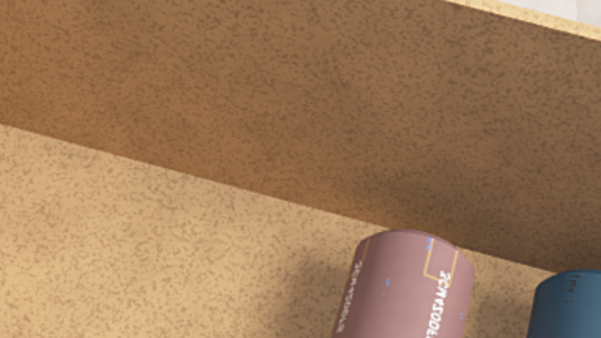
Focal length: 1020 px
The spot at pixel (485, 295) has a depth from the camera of 640 mm.
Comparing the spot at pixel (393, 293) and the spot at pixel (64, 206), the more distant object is the spot at pixel (64, 206).
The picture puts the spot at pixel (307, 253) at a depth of 649 mm.
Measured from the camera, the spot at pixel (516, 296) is 641 mm away.
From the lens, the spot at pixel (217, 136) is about 627 mm away.
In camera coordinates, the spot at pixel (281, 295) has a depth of 632 mm.
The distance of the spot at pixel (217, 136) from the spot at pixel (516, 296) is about 213 mm.
